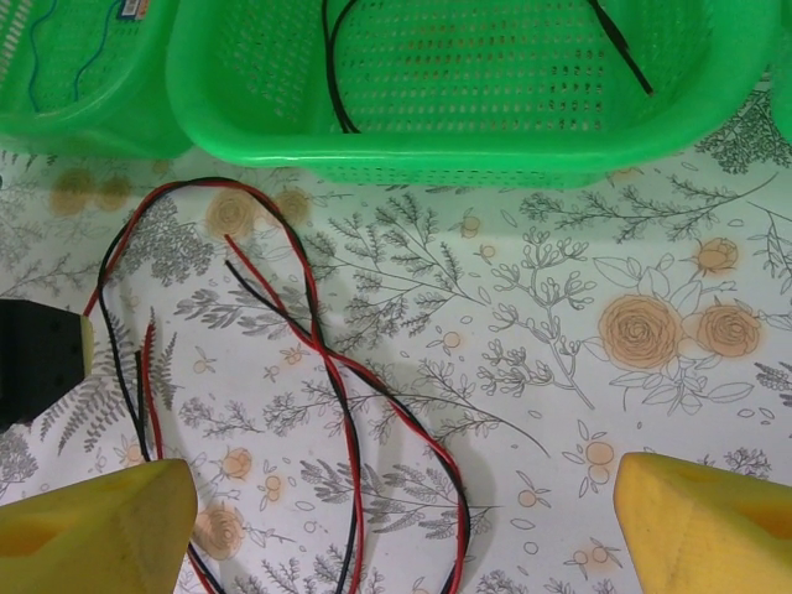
For the green basket at (465, 92), what's the left/right correction for the gripper, in millimeters? Reply in plain English.

For the green basket at (465, 92): 43 mm to the right.

How far above or below the gripper's pointing line is the green basket at (465, 92) in the wrist camera image, in millimeters? Reply in plain English.

Approximately 60 mm up.

Tell me how far into the scene the green basket at (465, 92) sits, measured from the camera. Measure in millimeters. Reply in plain English.

Estimated at 303 mm.

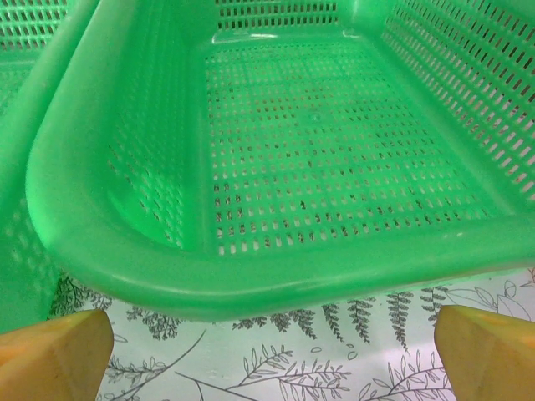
For the green basket at (242, 158), what's the left/right correction for the gripper, in millimeters? Reply in plain English.

For the green basket at (242, 158): 19 mm to the left.

Tell me how far into the scene the green basket at (242, 158) sits, measured from the camera. Measure in millimeters. Reply in plain English.

Estimated at 235 mm.

